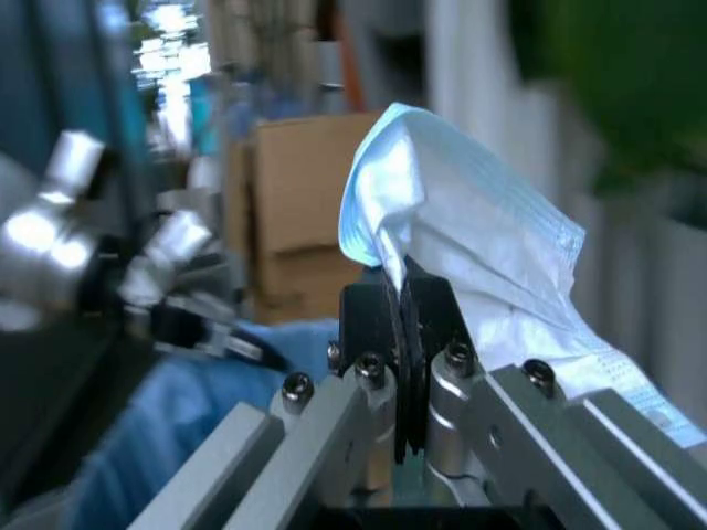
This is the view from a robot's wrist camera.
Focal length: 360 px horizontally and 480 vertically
Query: If I drew a straight line from the surface at (83, 289) to the surface at (536, 118), how long would it be (cm)?
Result: 55
Query: Give the depth of the surface at (453, 102) relative to the camera. In cm, please.
Result: 58
Query: Say which is more distant from the camera: the surface at (106, 505) or the surface at (327, 198).
Result: surface at (327, 198)
Query: How far is the surface at (83, 289) from me, looking through this camera (cm)?
Result: 32
Query: how much further is the surface at (245, 112) than the surface at (295, 248) from the cam
In cm, please.
Result: 39
Query: Along the viewing direction, how far away is the surface at (536, 118) (cm)?
Result: 49
Query: distance the surface at (453, 102) and the surface at (106, 505)
In cm, please.
Result: 58
